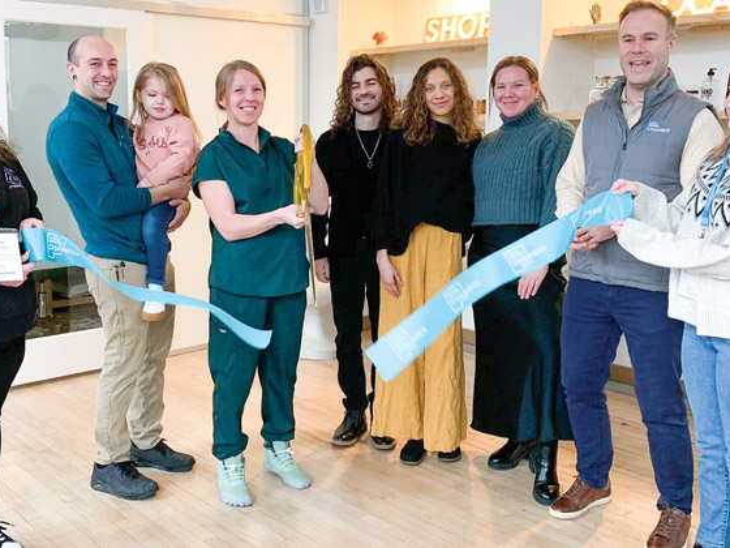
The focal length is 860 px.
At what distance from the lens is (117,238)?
3.15 meters

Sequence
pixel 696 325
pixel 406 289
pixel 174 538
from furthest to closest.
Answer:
pixel 406 289, pixel 174 538, pixel 696 325

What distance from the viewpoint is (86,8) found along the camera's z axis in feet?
15.7

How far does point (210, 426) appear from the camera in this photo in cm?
412

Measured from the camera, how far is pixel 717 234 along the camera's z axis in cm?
236

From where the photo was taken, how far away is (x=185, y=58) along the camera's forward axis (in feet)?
17.4

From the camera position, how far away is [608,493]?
3.23 meters

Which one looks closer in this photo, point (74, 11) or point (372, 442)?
point (372, 442)

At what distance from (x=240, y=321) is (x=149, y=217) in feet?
1.76

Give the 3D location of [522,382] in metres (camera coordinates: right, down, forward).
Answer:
(0.62, 0.43, 3.40)

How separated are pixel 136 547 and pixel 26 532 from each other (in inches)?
16.5

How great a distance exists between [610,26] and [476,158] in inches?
69.2

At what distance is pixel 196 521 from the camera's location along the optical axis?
10.1 ft

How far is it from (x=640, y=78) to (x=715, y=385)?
3.21 feet

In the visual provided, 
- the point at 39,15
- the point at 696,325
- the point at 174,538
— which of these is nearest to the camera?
the point at 696,325

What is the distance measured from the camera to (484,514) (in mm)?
3162

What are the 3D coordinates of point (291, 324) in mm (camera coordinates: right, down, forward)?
(-276, 188, 3223)

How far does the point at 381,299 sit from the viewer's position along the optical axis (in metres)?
3.58

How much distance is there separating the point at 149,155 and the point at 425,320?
4.41 ft

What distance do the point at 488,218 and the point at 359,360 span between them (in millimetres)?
935

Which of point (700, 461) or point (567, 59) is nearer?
point (700, 461)

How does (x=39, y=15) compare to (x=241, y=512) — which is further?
(x=39, y=15)

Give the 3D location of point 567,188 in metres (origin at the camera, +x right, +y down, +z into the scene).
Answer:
(0.70, -0.29, 2.97)
